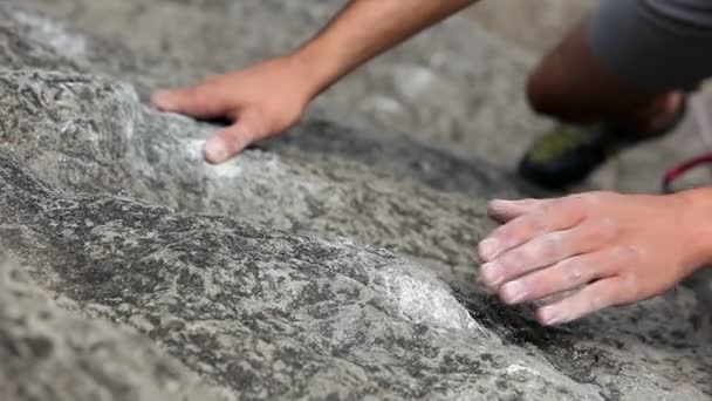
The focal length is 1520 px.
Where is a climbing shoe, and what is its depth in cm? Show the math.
Pixel: (580, 151)
Edges: (519, 172), (684, 114)
Size in the image = √((684 − 519)² + (172 − 114)²) = 175 px
Physical size ≈ 22.0 cm
Distance = focal length × physical size / size in the image = 1520 × 22.0 / 175 = 191.1 cm
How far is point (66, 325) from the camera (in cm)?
97.9
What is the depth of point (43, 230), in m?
1.14
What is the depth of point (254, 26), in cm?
210.6
